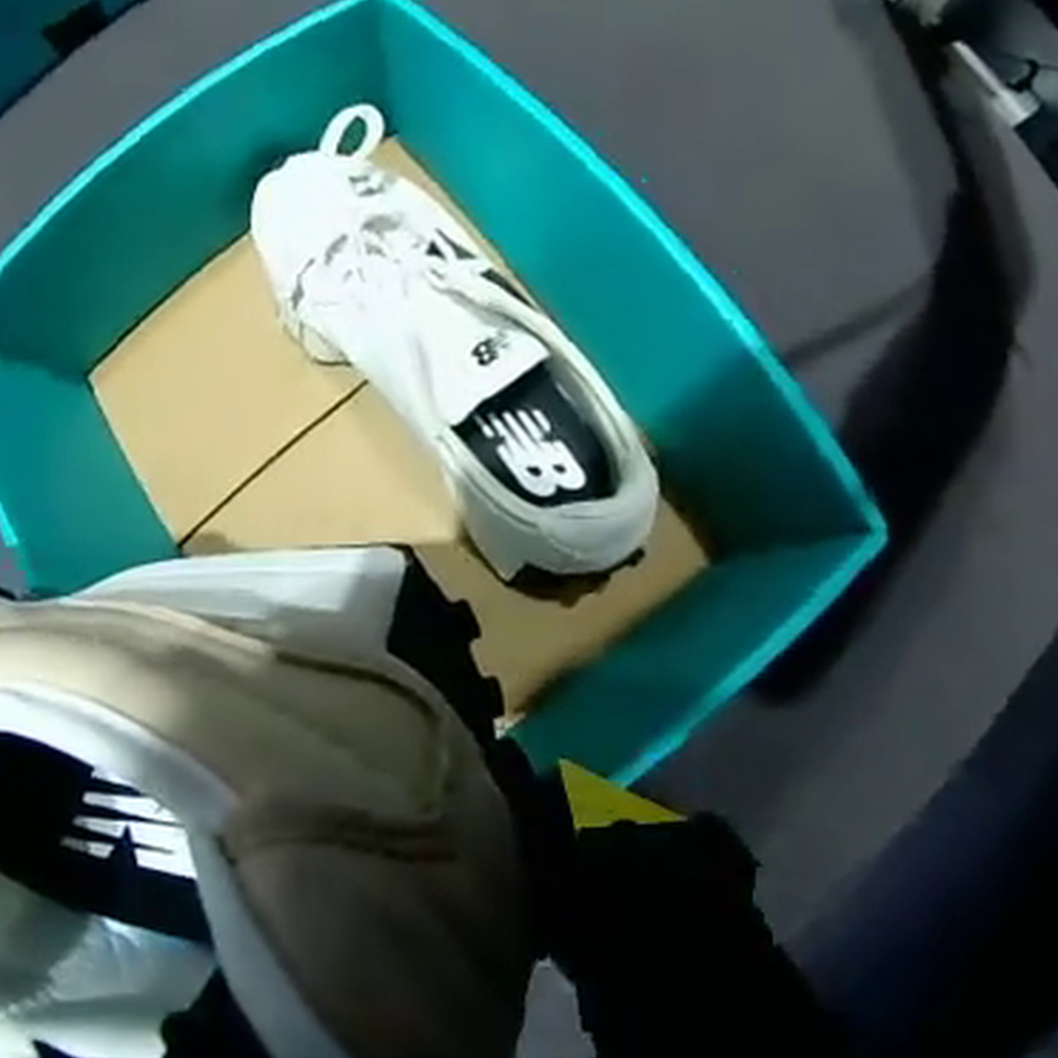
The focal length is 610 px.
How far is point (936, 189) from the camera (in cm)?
37.8
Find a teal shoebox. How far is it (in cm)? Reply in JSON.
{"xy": [757, 469], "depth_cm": 26.6}
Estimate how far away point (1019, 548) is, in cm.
38.2
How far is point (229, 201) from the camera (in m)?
0.291
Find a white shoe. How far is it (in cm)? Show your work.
Location: (383, 283)
Opposite edges: (396, 410), (527, 299)
Size in pixels = √((527 − 396)² + (410 − 299)²) = 172 px
Physical size ≈ 7.4 cm
Distance from the camera = focal length × physical size / size in pixels = 610 × 7.4 / 172 = 26.2 cm
